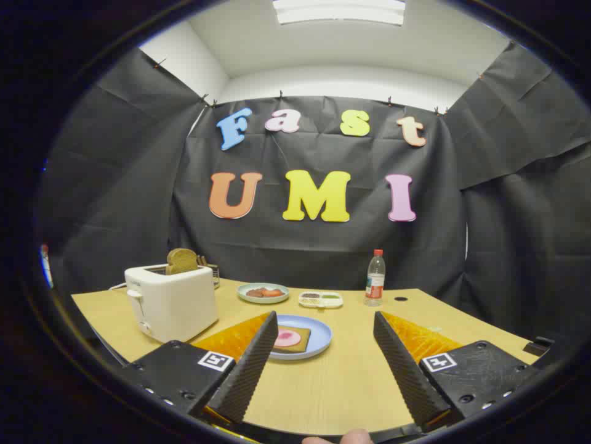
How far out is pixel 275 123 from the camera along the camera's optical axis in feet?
3.75

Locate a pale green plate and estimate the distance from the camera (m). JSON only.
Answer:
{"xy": [263, 293], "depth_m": 0.695}

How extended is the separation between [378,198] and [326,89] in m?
1.01

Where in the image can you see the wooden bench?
(335, 382)

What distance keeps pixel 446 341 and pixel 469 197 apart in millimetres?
1214

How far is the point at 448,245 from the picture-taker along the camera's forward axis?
2.840 feet

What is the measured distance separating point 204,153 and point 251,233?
700 millimetres

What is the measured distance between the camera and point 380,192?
3.286ft

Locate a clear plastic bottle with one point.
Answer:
[375, 279]

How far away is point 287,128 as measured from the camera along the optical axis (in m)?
1.13

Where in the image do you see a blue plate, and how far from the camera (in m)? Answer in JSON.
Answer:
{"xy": [313, 348], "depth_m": 0.320}

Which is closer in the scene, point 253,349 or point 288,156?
point 253,349

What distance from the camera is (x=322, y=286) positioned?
38.42 inches

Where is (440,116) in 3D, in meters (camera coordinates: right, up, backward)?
(0.991, 0.910, -0.943)

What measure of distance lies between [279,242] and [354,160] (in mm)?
668

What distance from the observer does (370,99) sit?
1059 mm

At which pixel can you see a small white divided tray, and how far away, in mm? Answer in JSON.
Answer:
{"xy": [321, 300], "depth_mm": 659}

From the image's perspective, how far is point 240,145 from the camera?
1154mm

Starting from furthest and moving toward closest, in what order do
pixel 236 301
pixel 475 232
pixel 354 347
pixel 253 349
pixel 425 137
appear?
pixel 425 137 → pixel 475 232 → pixel 236 301 → pixel 354 347 → pixel 253 349

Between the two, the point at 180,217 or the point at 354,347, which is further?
the point at 180,217

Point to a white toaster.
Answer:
[170,302]

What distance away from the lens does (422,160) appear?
0.95 metres

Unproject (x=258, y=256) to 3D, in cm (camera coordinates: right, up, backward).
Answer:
(-19.9, -20.5, -103.2)
